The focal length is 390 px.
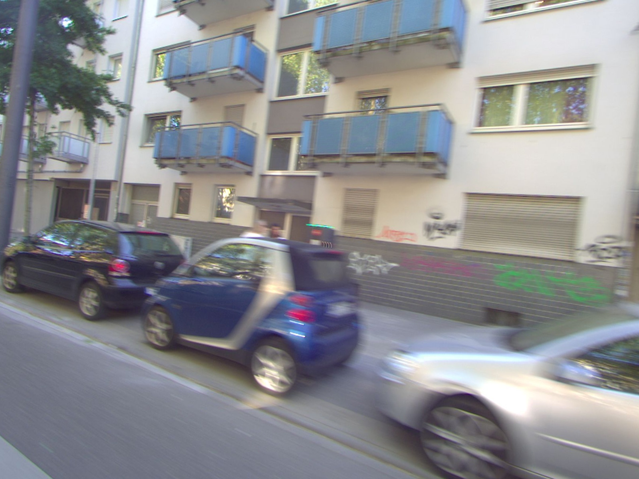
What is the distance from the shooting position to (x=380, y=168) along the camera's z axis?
10202 mm

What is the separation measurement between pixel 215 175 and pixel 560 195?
424 inches

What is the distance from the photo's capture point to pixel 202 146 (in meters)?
12.9

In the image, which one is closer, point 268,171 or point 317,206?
point 317,206

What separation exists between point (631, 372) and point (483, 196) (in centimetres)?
664

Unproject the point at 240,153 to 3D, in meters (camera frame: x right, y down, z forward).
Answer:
(-2.56, -2.69, 12.81)

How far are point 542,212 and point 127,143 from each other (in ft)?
53.3

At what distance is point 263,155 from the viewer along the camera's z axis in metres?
13.5

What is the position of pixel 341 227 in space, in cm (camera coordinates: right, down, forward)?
(66, -34, 1167)

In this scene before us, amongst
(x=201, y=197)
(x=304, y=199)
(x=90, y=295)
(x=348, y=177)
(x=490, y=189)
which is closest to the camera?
(x=90, y=295)

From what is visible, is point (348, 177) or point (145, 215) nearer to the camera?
point (348, 177)

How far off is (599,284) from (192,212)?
12.7 m

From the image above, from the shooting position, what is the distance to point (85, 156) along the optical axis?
18.4m

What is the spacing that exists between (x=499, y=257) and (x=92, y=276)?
27.6ft

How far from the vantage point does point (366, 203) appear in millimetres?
11352

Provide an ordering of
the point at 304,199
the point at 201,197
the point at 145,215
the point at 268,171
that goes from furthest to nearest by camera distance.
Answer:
1. the point at 145,215
2. the point at 201,197
3. the point at 268,171
4. the point at 304,199

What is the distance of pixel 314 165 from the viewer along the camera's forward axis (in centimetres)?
1090

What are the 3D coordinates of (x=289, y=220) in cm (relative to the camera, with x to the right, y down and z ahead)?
(-99, -58, 1282)

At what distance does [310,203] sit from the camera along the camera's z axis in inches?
484

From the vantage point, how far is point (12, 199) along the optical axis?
28.1 feet

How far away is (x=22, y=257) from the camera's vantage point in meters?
6.74

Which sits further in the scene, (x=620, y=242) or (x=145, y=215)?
(x=145, y=215)

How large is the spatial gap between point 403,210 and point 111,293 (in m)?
7.42
